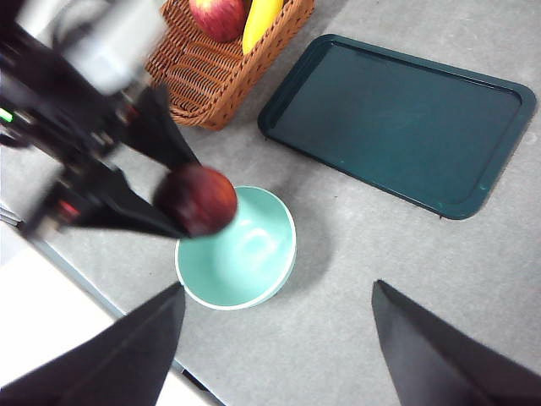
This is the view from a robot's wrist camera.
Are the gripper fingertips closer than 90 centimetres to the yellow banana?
Yep.
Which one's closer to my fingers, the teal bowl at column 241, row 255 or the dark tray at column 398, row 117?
teal bowl
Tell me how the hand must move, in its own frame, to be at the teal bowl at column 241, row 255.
3.9 centimetres left, 12.9 centimetres down, 25.5 centimetres forward.
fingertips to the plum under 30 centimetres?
Yep.
